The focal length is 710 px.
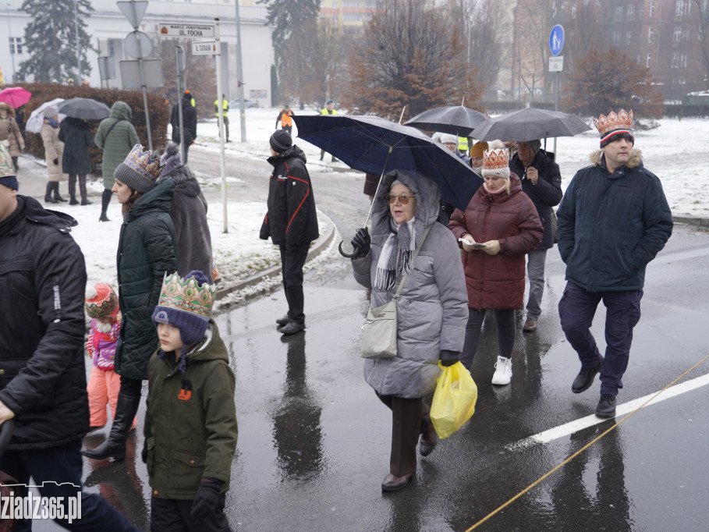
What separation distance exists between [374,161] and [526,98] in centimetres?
6423

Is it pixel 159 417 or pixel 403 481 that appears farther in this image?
pixel 403 481

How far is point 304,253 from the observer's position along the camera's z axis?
7.30 metres

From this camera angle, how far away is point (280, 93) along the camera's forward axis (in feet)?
243

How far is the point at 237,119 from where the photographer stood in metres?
48.7

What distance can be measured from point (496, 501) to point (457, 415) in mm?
664

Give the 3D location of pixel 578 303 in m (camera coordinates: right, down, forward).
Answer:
(1.74, 0.29, 5.50)

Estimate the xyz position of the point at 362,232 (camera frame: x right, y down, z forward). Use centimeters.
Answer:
(5, -20, 433)

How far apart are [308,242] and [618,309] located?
3200 mm

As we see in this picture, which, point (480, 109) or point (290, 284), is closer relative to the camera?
point (290, 284)

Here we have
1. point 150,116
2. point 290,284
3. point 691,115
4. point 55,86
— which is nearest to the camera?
point 290,284

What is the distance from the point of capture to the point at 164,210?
4748 mm

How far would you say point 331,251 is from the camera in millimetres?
11282

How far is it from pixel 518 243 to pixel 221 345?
308 centimetres

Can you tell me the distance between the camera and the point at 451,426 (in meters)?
4.10

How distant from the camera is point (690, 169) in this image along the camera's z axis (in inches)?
799

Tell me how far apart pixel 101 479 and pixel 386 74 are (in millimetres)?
20999

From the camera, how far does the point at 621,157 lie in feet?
16.7

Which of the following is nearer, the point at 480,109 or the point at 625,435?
the point at 625,435

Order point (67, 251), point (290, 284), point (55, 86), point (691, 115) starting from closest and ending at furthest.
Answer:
1. point (67, 251)
2. point (290, 284)
3. point (55, 86)
4. point (691, 115)

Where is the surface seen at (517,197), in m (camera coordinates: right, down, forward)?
(1.36, -0.57, 5.92)

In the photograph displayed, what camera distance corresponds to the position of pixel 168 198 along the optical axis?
4772mm

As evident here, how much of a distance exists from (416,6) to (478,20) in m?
29.4
